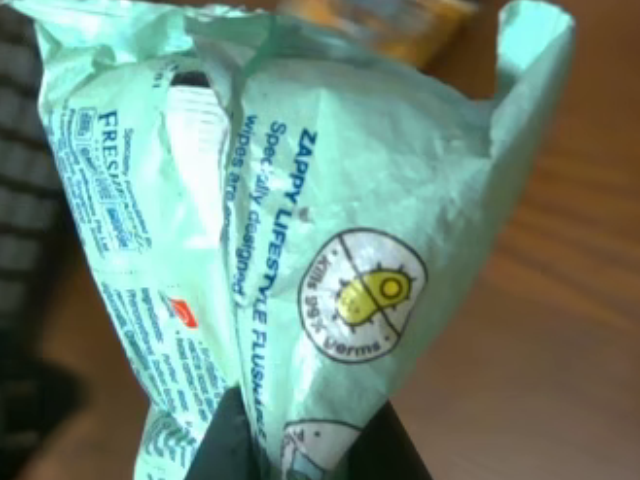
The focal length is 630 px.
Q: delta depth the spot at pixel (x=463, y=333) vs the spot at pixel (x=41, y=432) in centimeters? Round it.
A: about 6 centimeters
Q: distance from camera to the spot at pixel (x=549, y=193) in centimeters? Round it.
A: about 32 centimeters
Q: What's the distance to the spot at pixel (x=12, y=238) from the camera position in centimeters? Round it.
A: about 50 centimeters
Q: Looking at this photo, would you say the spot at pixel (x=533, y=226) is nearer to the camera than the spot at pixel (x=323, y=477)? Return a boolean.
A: false
